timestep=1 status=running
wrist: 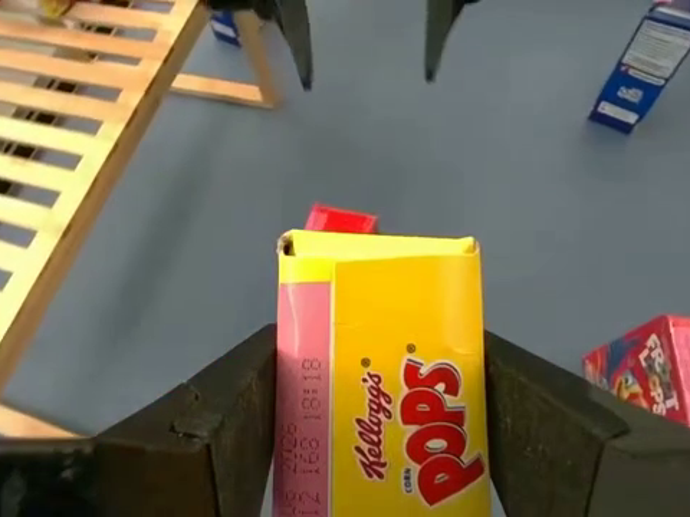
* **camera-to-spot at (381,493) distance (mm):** 84
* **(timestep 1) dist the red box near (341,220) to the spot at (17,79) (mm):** 245
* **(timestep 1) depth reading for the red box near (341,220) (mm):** 297
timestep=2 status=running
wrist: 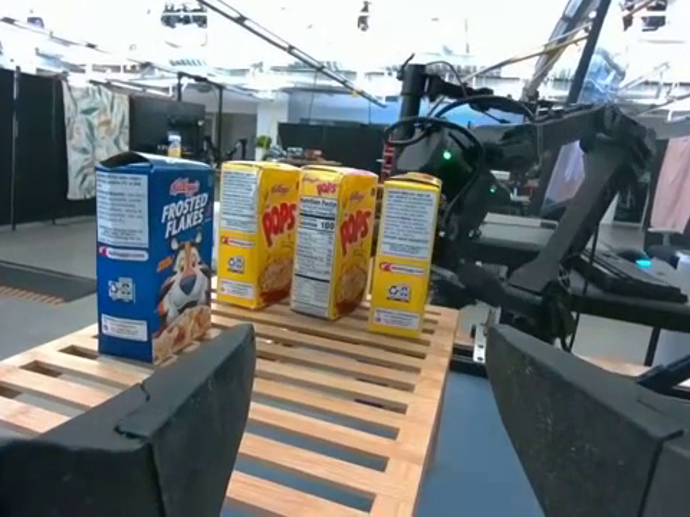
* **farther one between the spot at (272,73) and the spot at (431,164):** spot at (272,73)
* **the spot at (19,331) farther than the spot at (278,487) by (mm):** 2399
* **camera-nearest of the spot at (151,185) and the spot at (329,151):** spot at (151,185)
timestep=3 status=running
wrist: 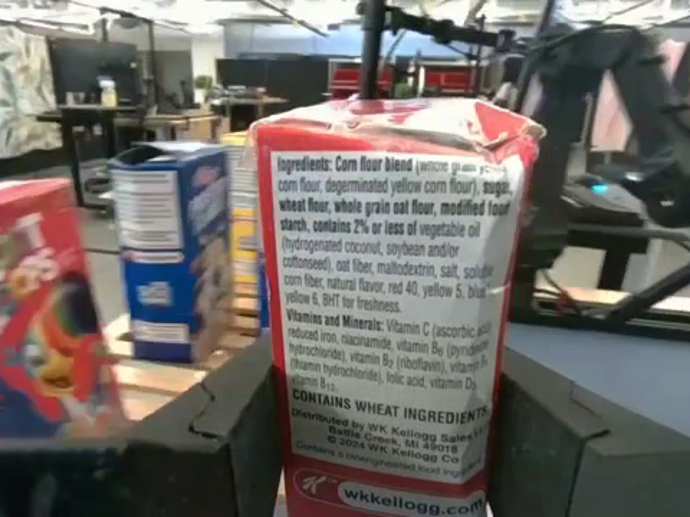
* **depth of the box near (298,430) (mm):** 82
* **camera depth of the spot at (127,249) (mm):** 242
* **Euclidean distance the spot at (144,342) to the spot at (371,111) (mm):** 234
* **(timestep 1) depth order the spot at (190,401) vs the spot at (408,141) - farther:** spot at (408,141)
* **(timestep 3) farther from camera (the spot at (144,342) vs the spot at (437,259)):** spot at (144,342)
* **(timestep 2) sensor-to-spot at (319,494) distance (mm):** 200
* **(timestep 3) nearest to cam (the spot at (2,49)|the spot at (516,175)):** spot at (516,175)
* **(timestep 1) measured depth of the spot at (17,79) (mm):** 312
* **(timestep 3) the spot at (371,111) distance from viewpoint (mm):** 77
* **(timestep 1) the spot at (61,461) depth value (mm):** 34
